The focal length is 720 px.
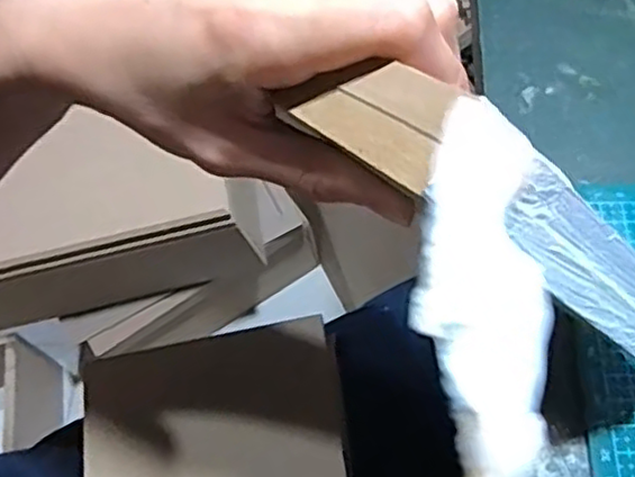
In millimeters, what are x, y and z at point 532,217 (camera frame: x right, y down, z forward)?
(52, -5, 169)

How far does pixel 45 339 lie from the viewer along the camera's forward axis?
1151 millimetres

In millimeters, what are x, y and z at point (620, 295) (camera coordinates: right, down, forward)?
(91, 17, 206)

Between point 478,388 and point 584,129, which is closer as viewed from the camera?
point 478,388

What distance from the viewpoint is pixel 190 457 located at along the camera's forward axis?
17.41 inches

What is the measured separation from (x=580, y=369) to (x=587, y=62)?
0.536 feet

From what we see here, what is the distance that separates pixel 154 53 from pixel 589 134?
22.4 cm

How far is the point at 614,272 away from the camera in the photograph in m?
0.199

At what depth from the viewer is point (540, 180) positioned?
0.542 feet

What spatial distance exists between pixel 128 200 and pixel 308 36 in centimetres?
64.9

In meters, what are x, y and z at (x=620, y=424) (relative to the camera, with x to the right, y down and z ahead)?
(0.120, 0.073, 0.273)

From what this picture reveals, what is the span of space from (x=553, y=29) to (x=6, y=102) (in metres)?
0.263

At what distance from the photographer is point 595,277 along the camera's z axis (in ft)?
0.636

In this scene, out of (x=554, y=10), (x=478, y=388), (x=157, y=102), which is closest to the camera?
(x=478, y=388)

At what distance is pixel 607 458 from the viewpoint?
26.8cm

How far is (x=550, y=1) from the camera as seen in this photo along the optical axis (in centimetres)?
37.6

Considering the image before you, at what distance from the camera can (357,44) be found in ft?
0.563

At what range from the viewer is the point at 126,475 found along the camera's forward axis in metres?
0.440

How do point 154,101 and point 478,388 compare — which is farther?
point 154,101

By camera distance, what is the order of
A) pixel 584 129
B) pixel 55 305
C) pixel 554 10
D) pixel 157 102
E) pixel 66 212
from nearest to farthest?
pixel 157 102, pixel 584 129, pixel 554 10, pixel 66 212, pixel 55 305

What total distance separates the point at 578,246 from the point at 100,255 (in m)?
0.718

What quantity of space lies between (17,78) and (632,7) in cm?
30.5
